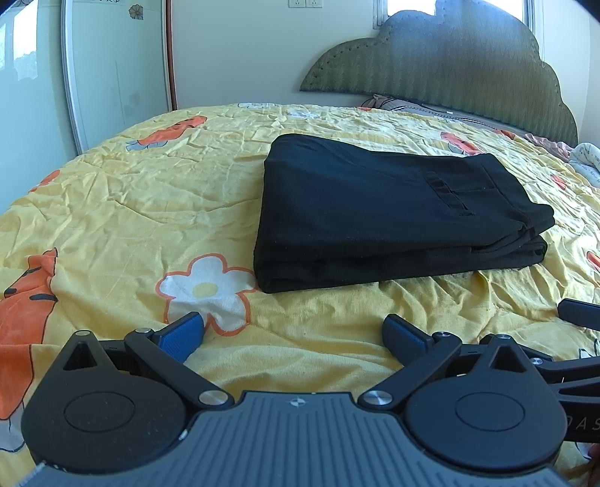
Camera distance of the spot at pixel (394, 141) in millimeters?

434 mm

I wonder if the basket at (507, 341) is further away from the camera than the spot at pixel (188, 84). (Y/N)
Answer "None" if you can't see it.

None

